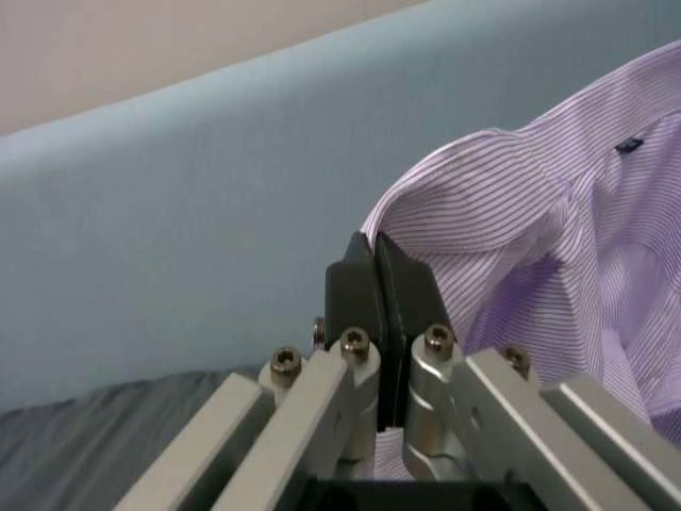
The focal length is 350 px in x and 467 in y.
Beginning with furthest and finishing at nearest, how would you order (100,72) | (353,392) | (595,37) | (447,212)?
(100,72) > (595,37) > (447,212) > (353,392)

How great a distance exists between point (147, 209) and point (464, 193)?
53.6 centimetres

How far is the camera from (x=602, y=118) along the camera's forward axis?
0.536 ft

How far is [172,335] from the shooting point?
637mm

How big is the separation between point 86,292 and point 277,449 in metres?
0.69

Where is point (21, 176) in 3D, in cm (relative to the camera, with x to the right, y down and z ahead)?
(-49.1, -9.8, 53.6)

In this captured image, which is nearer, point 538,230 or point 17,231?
point 538,230

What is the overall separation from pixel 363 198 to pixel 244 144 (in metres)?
0.19

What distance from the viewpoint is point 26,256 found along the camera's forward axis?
1.902ft

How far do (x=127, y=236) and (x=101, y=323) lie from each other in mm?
156

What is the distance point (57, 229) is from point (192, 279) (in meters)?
0.22

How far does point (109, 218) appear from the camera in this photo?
554 mm

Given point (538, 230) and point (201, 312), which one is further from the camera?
point (201, 312)

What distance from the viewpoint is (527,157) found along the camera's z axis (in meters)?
0.16

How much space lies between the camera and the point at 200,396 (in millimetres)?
577

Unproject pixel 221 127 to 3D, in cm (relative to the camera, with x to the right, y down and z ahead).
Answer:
(-16.7, -14.5, 50.3)

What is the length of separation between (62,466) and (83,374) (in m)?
0.19

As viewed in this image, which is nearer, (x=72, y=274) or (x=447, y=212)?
(x=447, y=212)

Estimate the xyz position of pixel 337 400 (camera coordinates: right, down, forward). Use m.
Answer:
(0.000, 0.024, 0.079)

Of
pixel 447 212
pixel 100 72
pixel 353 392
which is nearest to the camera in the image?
pixel 353 392

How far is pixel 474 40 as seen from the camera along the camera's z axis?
0.46m

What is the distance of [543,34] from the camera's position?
0.45 m

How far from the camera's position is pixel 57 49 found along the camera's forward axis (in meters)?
0.57
